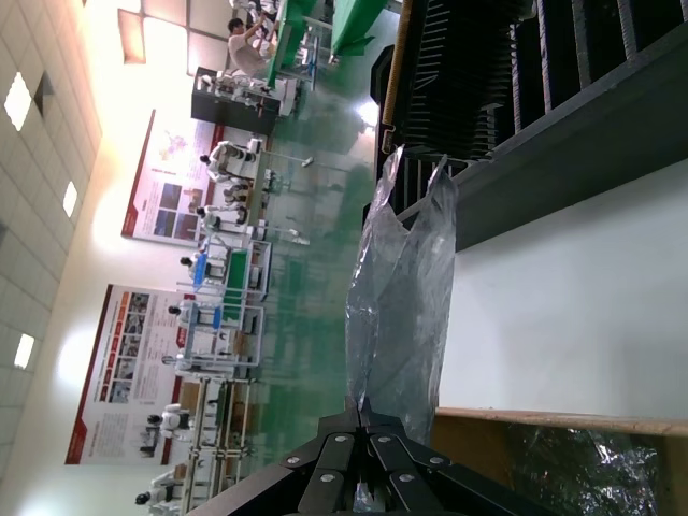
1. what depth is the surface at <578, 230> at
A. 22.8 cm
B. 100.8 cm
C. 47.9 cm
C. 47.9 cm
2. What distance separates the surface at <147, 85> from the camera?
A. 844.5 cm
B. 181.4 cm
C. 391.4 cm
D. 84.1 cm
A. 844.5 cm
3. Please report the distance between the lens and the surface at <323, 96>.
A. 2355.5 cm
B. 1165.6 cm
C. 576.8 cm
C. 576.8 cm
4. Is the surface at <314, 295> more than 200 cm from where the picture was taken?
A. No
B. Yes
B. Yes
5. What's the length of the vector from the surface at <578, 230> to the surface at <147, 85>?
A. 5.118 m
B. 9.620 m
B. 9.620 m
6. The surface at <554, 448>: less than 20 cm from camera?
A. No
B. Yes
A. No
